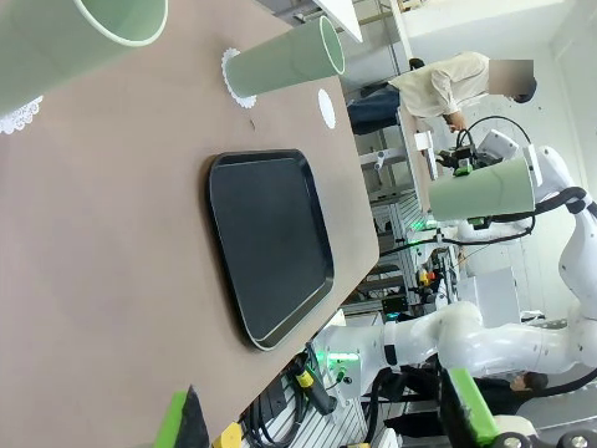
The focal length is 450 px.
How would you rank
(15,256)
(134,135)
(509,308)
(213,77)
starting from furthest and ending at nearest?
(509,308), (213,77), (134,135), (15,256)

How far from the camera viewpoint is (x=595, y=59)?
10.221 feet

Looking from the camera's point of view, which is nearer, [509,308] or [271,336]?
[271,336]

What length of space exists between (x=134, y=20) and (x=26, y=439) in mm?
293

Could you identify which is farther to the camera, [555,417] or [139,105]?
[555,417]

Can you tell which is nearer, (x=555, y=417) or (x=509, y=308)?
(x=509, y=308)

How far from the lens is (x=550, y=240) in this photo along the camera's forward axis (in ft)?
13.43

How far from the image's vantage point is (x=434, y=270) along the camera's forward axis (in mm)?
2661

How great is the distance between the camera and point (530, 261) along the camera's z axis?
13.676 feet

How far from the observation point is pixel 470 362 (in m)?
0.91

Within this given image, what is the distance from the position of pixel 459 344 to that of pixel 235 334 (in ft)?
1.96

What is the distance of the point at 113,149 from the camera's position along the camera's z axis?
40.0 cm

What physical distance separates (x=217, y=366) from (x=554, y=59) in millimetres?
4917

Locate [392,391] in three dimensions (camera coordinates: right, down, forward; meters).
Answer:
(0.501, 0.907, 2.289)

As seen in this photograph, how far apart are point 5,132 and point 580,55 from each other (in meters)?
4.52

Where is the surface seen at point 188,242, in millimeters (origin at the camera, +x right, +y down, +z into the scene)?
(-120, 20, 483)

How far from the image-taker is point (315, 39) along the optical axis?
556 millimetres

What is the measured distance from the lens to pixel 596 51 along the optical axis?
306.0cm

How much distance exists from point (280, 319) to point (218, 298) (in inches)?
5.99

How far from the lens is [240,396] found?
20.08 inches

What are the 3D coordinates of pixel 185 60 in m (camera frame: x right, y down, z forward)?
(-0.144, -0.205, 0.532)

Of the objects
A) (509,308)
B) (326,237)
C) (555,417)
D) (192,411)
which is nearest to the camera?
(192,411)
